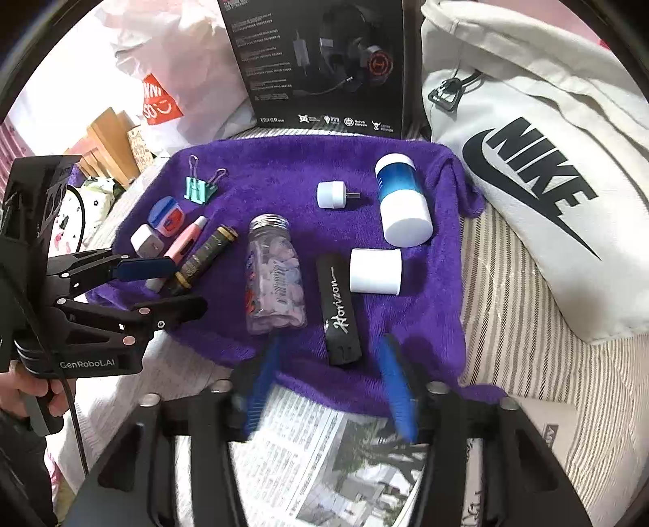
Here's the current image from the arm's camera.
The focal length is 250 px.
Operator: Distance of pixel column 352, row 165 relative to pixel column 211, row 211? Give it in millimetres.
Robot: 151 millimetres.
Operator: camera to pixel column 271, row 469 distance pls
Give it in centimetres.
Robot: 12.3 centimetres.
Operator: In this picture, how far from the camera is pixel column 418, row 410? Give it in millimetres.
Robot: 67 millimetres.
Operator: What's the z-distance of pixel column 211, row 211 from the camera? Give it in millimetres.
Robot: 234 millimetres.
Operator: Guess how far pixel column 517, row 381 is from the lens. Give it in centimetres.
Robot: 12.6 centimetres.
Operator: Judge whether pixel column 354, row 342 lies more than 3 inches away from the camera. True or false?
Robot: True.
